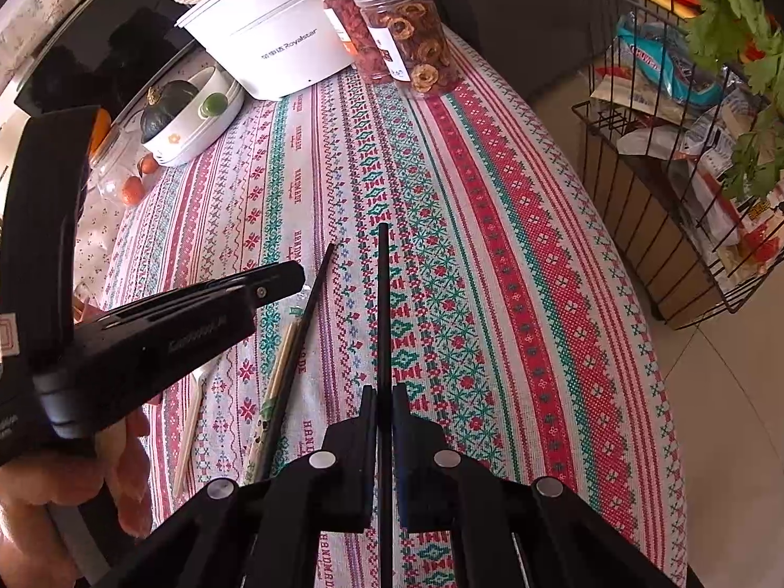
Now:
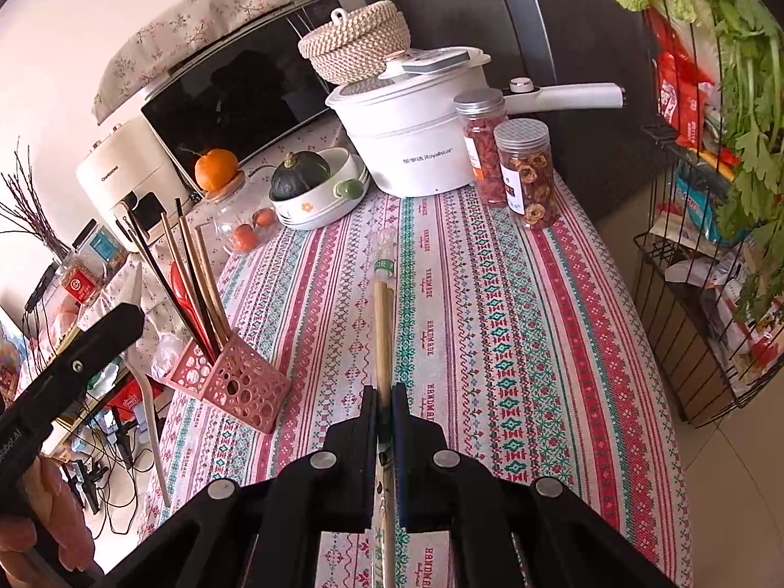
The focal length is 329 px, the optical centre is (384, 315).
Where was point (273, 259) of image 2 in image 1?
[156, 204]
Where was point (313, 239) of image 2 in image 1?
[190, 171]
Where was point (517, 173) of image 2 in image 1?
[386, 30]
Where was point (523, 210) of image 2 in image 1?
[408, 75]
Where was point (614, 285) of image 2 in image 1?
[544, 150]
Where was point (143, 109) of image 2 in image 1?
[16, 101]
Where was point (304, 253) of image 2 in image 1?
[181, 189]
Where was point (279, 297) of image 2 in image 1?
[159, 245]
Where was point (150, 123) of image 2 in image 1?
[25, 111]
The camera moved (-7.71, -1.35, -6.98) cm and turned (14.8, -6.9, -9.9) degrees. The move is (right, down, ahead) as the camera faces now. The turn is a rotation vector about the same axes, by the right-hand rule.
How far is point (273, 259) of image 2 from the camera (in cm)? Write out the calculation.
In image 1: (156, 204)
Lens distortion: too large to triangulate
Depth ≈ 51.4 cm
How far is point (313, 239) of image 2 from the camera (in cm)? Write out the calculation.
In image 1: (190, 171)
Lens distortion: too large to triangulate
Depth ≈ 50.0 cm
